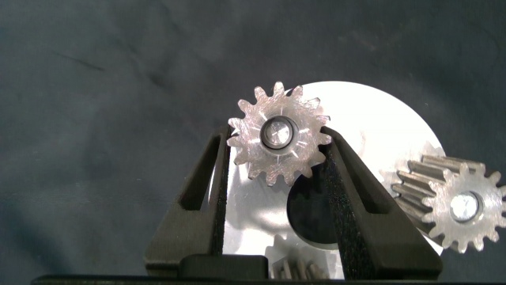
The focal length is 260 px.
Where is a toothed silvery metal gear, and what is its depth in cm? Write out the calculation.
Position in the image: (278, 138)
Edge pixels: (279, 82), (279, 175)
Size in pixels = 175 - 82 = 93 px
Physical size ≈ 3.8 cm
Depth = focal length × physical size / size in pixels = 260 × 3.8 / 93 = 10.6 cm
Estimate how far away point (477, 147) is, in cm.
14.5
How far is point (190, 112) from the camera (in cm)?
14.3
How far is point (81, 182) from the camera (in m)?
0.15
